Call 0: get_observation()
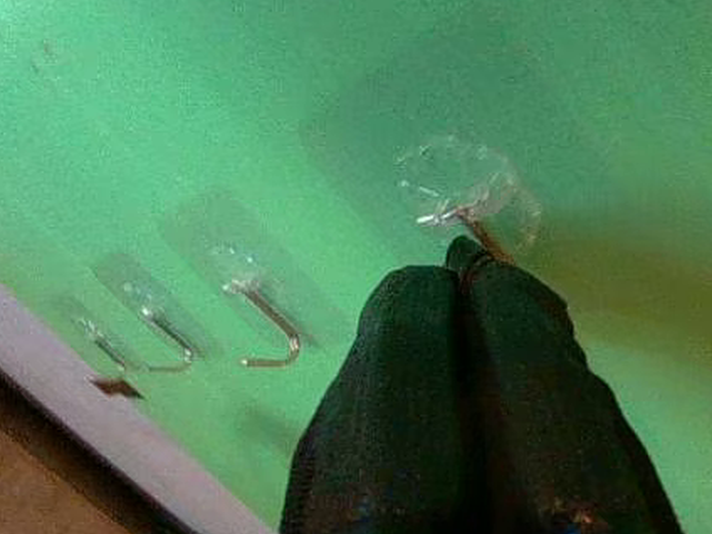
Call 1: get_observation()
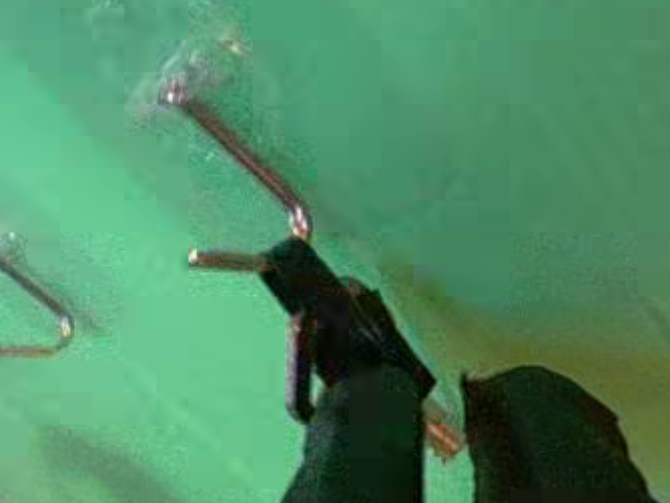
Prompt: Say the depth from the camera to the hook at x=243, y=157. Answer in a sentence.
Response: The camera is separated from the hook at x=243, y=157 by 11.0 cm.

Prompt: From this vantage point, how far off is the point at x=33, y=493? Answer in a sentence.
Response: The depth of the point at x=33, y=493 is 36.6 cm.

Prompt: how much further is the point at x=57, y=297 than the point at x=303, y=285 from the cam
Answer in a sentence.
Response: The camera's distance to the point at x=57, y=297 is greater than its distance to the point at x=303, y=285 by 7.2 cm.

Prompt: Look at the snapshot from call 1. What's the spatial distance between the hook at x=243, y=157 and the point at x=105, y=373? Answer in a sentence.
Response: A string stretched from the hook at x=243, y=157 to the point at x=105, y=373 would measure 11.2 cm.

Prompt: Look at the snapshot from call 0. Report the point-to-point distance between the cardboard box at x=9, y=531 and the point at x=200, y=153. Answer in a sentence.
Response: The real-world distance between the cardboard box at x=9, y=531 and the point at x=200, y=153 is approximately 80.0 cm.

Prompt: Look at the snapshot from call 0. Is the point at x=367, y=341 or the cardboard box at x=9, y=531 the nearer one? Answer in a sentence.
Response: In the comparison between the point at x=367, y=341 and the cardboard box at x=9, y=531, the closer to the camera is the point at x=367, y=341.

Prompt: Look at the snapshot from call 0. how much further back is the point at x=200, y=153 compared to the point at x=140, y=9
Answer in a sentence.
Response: The point at x=200, y=153 is farther from the camera than the point at x=140, y=9 by 2.7 cm.

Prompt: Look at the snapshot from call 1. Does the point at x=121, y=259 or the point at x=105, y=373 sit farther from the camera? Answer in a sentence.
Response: Between the point at x=121, y=259 and the point at x=105, y=373, the greater distance from the camera belongs to the point at x=105, y=373.

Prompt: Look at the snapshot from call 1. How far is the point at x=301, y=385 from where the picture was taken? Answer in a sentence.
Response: Measured from the camera, the point at x=301, y=385 is 10.9 cm away.

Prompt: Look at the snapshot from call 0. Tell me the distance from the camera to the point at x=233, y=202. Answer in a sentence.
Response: In camera coordinates, the point at x=233, y=202 has a depth of 15.7 cm.

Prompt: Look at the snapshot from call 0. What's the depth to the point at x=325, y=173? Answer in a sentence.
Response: In camera coordinates, the point at x=325, y=173 has a depth of 12.5 cm.

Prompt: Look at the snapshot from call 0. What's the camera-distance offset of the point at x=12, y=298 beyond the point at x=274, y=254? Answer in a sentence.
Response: The depth offset of the point at x=12, y=298 relative to the point at x=274, y=254 is 26.7 cm.

